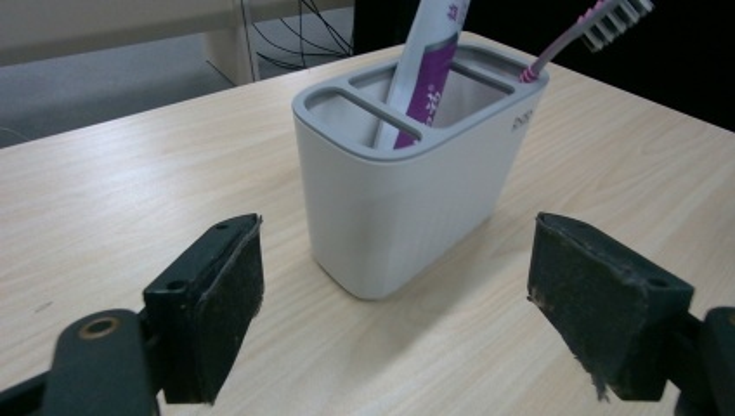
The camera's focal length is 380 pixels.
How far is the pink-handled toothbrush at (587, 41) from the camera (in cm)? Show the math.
Actual size ≈ 1.7 cm
Edge pixels: (574, 24), (595, 51)
Apparent size = √((595 - 574)² + (51 - 24)²) = 34 px
Distance = focal length × actual size / apparent size = 380 × 1.7 / 34 = 19.0 cm
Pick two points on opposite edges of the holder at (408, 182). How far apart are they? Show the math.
Actual size ≈ 13.5 cm
Edge pixels: (306, 198), (517, 148)
Apparent size = √((517 - 306)² + (198 - 148)²) = 217 px
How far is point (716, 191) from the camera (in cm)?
34.0
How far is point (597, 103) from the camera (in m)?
0.453
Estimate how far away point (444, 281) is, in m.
0.249
